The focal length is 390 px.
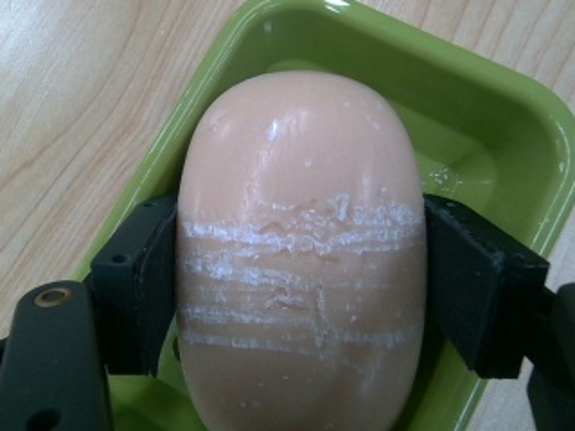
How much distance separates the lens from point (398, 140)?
0.08 m

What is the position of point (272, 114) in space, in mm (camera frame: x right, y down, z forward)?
(-3, -20, 78)

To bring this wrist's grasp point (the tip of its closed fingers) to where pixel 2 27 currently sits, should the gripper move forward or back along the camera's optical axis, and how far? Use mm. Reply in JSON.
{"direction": "forward", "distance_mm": 24}

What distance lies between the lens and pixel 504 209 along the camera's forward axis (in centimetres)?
10.7

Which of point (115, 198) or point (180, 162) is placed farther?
point (115, 198)

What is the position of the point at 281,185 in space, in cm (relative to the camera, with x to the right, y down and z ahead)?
(-0.1, -0.6, 7.5)

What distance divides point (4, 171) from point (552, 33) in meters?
0.19

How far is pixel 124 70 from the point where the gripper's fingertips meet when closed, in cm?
8.6

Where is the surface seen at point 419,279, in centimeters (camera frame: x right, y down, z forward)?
(2.7, 1.3, 8.4)

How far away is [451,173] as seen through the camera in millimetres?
122

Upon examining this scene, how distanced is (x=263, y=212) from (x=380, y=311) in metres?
0.03

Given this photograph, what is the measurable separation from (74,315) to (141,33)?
0.375 ft

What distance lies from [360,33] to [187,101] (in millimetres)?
48

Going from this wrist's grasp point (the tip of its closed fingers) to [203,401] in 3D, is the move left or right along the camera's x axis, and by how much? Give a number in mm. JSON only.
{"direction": "left", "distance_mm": 18}

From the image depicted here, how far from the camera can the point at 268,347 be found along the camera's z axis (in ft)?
0.24

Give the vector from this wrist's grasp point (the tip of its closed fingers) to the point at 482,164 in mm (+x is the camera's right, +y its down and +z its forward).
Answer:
(56, -22, 4)

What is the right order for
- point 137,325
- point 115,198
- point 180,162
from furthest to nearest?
1. point 115,198
2. point 180,162
3. point 137,325

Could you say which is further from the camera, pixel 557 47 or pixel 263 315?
pixel 557 47

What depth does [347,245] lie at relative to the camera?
0.07 meters

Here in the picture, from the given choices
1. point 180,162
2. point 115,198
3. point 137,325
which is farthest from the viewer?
point 115,198

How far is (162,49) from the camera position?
5.37 inches

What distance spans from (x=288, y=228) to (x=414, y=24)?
0.10 m

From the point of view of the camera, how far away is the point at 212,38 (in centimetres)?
13.7

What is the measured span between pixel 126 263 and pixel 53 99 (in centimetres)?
10.3

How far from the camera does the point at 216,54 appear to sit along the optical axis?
0.285ft

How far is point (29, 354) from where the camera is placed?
52mm
